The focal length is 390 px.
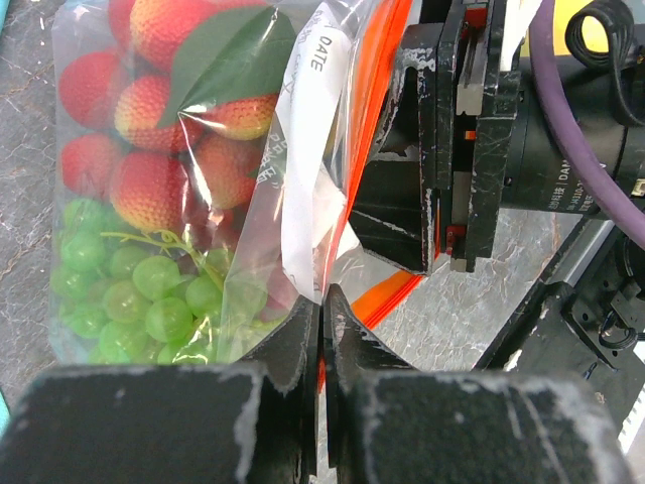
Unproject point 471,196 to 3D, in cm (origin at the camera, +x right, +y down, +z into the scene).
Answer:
(4.8, -1.5, 13.3)

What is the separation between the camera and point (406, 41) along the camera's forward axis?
116 millimetres

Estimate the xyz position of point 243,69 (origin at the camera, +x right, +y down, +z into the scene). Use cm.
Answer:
(-3.5, -7.1, 16.2)

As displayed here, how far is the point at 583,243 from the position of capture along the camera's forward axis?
1.129 feet

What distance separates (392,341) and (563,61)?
0.191 meters

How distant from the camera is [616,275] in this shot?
337 millimetres

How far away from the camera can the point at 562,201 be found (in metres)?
0.136

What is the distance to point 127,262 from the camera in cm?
18.4

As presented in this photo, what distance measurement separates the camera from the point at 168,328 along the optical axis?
0.176 m

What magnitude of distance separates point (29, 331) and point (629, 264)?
43.3cm

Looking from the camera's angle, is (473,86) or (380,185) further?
(380,185)

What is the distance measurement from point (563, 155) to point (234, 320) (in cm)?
13.3

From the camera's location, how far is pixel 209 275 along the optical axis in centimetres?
17.7

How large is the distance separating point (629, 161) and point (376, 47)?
0.086m

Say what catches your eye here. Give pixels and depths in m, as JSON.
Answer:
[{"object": "green leaf", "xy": [223, 55], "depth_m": 0.163}]

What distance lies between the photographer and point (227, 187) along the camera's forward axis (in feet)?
0.567

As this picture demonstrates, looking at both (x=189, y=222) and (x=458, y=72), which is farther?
(x=189, y=222)

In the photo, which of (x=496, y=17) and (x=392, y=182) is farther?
(x=392, y=182)
